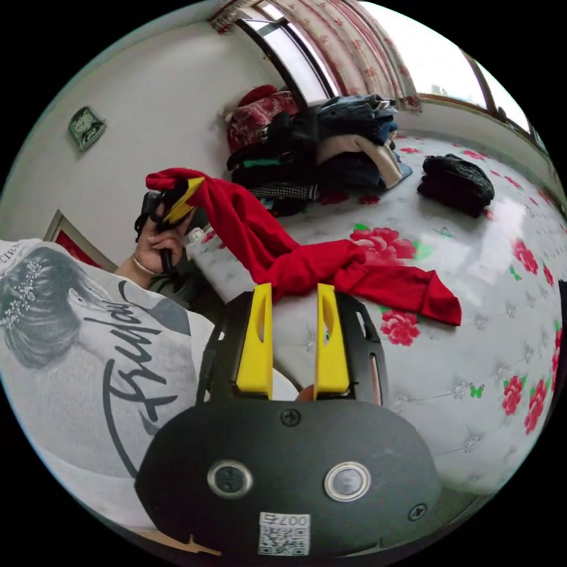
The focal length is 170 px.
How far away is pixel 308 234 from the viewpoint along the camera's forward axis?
514 mm

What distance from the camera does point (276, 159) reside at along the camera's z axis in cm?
47.8

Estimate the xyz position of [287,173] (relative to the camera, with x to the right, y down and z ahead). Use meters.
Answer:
(0.014, -0.427, 0.519)

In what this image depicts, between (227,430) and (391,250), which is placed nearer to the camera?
(227,430)

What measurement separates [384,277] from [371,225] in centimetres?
20.3

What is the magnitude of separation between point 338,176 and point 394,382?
64.8 cm

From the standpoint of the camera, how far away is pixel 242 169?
544mm

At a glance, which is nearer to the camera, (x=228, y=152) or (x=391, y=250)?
(x=391, y=250)

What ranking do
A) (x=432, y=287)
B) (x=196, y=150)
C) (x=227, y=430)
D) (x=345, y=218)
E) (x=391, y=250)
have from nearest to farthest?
(x=227, y=430) < (x=432, y=287) < (x=391, y=250) < (x=345, y=218) < (x=196, y=150)

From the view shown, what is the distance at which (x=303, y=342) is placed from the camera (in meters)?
0.317

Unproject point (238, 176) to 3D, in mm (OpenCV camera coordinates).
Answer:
(-184, -458, 565)

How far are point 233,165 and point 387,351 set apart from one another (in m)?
0.769

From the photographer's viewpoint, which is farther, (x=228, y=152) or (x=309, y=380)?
(x=228, y=152)

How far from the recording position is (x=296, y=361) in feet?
0.997

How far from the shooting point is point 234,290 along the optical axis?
1.646ft

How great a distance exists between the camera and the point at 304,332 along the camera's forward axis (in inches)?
12.93

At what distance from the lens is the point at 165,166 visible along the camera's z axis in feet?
2.882

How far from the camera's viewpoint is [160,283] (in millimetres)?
1228

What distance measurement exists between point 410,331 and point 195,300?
1.550 meters

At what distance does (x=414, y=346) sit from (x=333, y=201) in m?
0.564

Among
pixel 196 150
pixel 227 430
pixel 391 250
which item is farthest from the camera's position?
pixel 196 150

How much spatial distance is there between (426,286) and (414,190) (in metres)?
0.444

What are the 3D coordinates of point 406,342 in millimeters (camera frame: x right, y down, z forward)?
(209, 88, 233)
